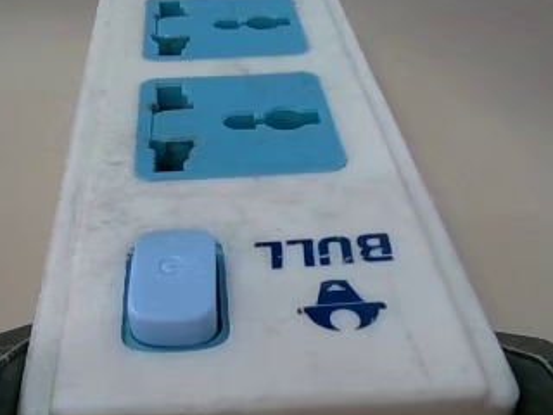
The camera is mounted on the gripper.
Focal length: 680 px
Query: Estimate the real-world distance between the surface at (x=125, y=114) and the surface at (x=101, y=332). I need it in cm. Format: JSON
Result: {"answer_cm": 5.2}
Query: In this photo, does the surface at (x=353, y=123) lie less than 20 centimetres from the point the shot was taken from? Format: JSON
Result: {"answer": true}
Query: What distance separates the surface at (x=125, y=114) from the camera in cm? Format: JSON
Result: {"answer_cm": 11.8}
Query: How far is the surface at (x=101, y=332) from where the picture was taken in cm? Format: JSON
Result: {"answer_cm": 7.7}
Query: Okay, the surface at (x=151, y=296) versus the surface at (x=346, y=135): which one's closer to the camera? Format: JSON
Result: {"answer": "surface at (x=151, y=296)"}
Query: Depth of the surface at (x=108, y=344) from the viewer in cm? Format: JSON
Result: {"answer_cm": 7.5}
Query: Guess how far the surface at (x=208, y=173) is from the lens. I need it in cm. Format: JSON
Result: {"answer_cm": 10.4}
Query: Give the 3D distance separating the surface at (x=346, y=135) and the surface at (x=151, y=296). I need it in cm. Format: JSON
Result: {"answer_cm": 5.0}
